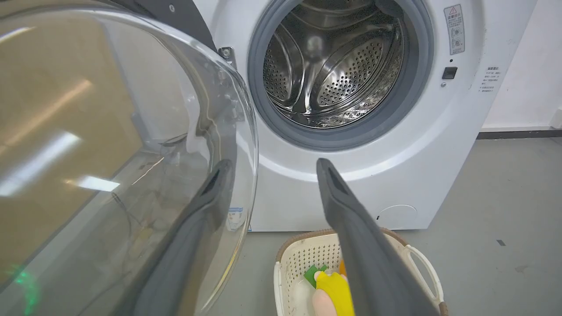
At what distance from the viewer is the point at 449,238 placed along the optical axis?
0.626 m

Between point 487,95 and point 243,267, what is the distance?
70.3 cm

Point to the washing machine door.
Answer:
[131,109]

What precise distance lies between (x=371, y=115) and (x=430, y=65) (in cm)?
14.1

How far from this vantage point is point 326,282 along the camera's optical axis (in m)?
0.491

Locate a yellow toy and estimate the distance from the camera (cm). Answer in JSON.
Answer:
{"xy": [336, 287], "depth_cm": 47.3}

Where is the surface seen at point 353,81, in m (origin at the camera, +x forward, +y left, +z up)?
(0.720, -0.252, 0.242)

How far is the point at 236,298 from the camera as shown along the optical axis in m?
0.549

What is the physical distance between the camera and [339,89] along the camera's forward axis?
2.499 feet

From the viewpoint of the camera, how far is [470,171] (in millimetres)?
852

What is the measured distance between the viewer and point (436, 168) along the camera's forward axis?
19.41 inches

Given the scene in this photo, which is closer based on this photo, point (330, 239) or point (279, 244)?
point (330, 239)

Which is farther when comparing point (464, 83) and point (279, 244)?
point (279, 244)

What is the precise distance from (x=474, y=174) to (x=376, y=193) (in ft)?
2.013

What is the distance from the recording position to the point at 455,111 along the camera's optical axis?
0.414 meters

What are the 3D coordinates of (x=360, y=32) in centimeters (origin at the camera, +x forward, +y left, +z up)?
(65.8, -25.5, 37.6)

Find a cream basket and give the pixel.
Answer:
(419, 267)

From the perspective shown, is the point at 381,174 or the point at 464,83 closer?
the point at 464,83

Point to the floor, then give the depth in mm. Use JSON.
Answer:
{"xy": [505, 219], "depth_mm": 656}

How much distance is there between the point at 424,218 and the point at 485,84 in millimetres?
387

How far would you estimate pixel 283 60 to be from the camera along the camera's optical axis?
750 mm
